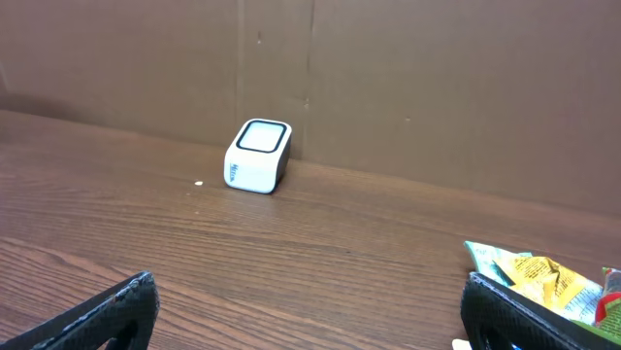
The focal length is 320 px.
(1) Which one's further back, pixel [471, 33] or pixel [65, 46]? Answer in a sentence.
Solution: Looking at pixel [471, 33] and pixel [65, 46], the one further back is pixel [65, 46].
(2) What distance is pixel [346, 200] from the camera at? Answer in a sentence.
Solution: From the viewpoint of this photo, pixel [346, 200] is 52.7 centimetres away.
(3) How far from the camera would you say pixel [221, 134] is? Answer in a sentence.
Solution: From the viewpoint of this photo, pixel [221, 134] is 69.6 centimetres away.
(4) What distance is there between pixel [346, 200] and pixel [65, 46]? Answer in a sentence.
Solution: The straight-line distance between pixel [346, 200] and pixel [65, 46] is 73.2 centimetres.
(5) I want to know how far pixel [402, 120] is from the camera. Answer in a sentence.
Solution: Pixel [402, 120] has a depth from the camera of 58.8 centimetres.
(6) Pixel [471, 33] is how far from pixel [508, 211]? Answer in a sentence.
Solution: The direct distance between pixel [508, 211] and pixel [471, 33] works out to 30.5 centimetres.
(7) Is pixel [508, 211] less than 30 centimetres from the camera?
Solution: no
